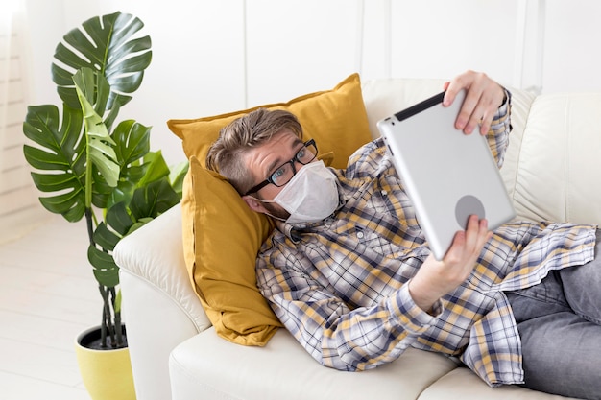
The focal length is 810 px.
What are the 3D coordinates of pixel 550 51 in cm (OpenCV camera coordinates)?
(89, -53, 288)

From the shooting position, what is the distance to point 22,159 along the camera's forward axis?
3.55 meters

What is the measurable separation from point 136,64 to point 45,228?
1669 millimetres

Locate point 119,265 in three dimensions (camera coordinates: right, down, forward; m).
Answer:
(-0.40, 0.14, 1.78)

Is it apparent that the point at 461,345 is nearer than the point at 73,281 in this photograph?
Yes

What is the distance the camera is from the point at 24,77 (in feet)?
11.6

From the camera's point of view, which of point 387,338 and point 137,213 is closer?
point 387,338

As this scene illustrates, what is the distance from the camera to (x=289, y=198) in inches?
70.4

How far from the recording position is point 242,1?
339 centimetres

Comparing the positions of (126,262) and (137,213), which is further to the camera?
(137,213)

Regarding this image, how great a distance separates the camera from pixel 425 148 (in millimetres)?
1318

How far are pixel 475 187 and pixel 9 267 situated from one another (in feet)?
7.78

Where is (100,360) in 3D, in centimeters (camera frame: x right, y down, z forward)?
(-52, 42, 213)

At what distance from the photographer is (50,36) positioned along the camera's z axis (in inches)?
147

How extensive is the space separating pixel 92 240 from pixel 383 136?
44.1 inches

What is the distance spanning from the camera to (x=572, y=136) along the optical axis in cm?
193

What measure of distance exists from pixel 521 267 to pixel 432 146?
48 centimetres

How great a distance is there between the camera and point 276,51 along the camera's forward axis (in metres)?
3.40

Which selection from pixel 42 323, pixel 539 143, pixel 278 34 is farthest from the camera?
pixel 278 34

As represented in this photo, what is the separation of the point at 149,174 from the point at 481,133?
1.08m

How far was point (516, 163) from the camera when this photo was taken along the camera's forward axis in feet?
6.57

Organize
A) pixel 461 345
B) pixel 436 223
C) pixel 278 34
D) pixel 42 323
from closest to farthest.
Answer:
pixel 436 223
pixel 461 345
pixel 42 323
pixel 278 34

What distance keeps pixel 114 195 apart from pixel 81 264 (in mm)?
1186
